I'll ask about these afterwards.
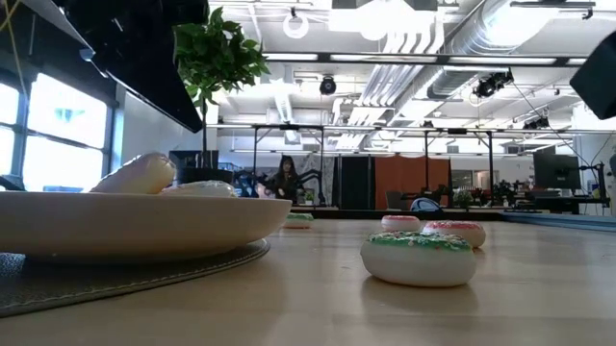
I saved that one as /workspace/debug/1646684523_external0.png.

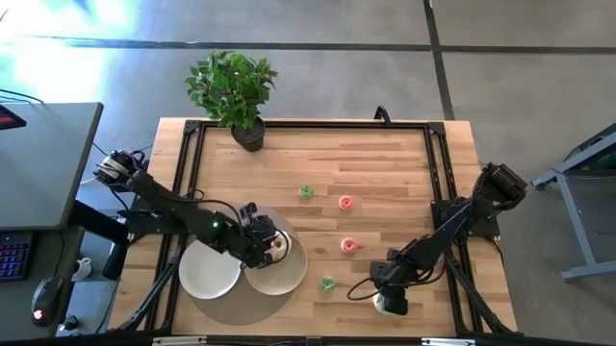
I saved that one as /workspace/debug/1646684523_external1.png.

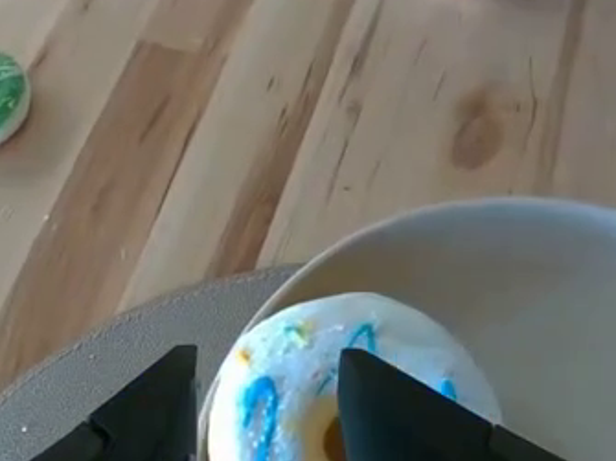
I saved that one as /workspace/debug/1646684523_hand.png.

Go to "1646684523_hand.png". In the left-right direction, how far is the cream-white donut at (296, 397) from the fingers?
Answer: right: 0.9 centimeters
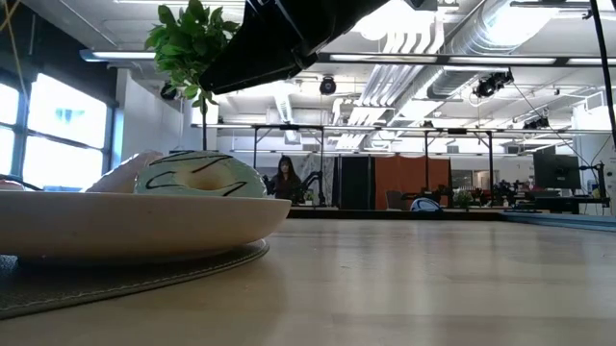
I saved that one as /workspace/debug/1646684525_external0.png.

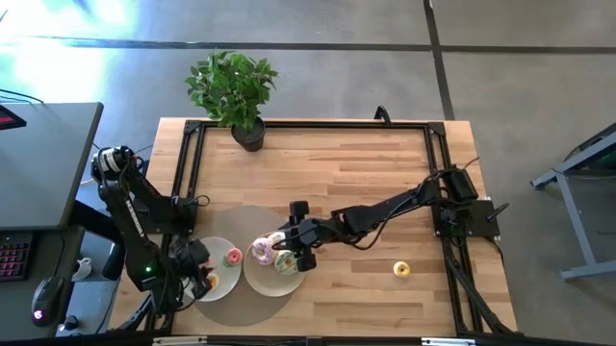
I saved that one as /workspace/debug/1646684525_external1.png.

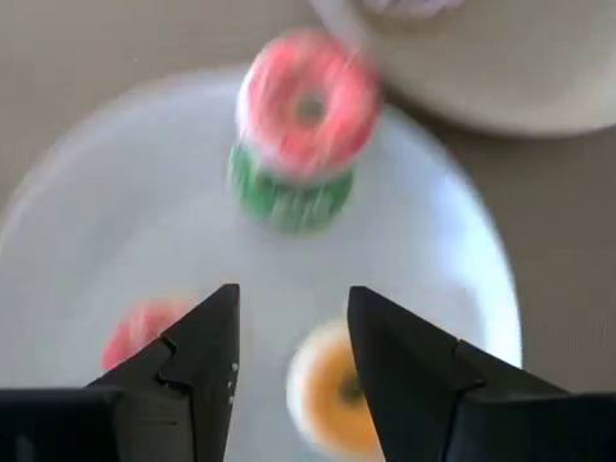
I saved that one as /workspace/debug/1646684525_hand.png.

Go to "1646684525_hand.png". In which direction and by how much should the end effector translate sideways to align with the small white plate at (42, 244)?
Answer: left: 8.9 centimeters
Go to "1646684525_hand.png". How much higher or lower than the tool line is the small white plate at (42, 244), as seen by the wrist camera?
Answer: up: 0.2 centimeters
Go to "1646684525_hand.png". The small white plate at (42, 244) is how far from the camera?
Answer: 14.8 centimeters
